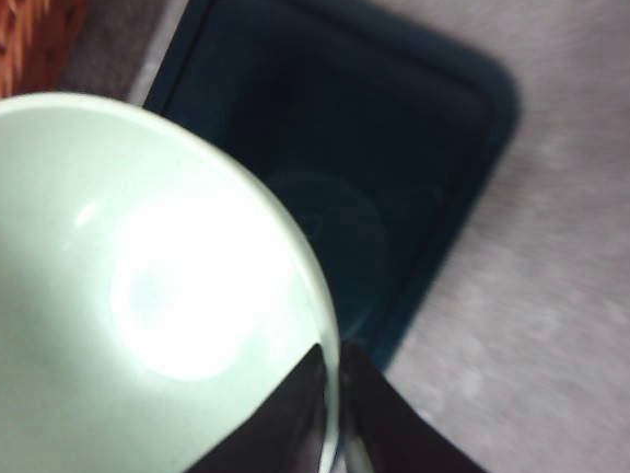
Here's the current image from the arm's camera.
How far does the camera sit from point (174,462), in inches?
Approximately 6.1 inches

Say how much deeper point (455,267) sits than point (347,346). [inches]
Approximately 4.0 inches

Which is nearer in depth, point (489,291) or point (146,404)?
Point (146,404)

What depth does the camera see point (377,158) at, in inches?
Approximately 8.9 inches

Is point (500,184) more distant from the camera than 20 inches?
Nope

